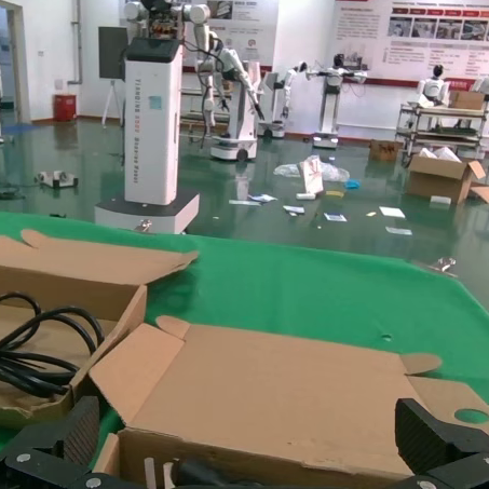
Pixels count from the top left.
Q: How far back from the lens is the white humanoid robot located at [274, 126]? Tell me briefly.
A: It's 669.7 cm away.
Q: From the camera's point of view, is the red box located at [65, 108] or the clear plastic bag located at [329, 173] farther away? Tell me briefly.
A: I'd go with the red box.
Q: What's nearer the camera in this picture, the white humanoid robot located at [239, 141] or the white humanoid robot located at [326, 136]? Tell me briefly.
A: Closer: the white humanoid robot located at [239, 141]
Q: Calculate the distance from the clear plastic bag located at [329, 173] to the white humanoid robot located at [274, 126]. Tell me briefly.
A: 198.1 cm or so.
